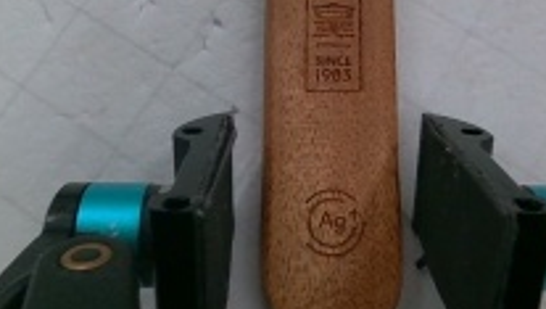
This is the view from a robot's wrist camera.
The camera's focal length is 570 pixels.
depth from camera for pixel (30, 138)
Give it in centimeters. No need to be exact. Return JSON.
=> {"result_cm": 11}
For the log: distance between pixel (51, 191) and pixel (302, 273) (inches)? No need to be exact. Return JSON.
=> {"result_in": 2}
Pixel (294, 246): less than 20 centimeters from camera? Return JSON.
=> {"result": true}
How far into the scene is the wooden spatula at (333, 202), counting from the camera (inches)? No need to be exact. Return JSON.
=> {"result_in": 4}
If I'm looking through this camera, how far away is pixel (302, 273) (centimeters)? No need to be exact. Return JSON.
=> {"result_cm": 10}
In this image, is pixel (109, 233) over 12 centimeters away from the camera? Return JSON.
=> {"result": false}
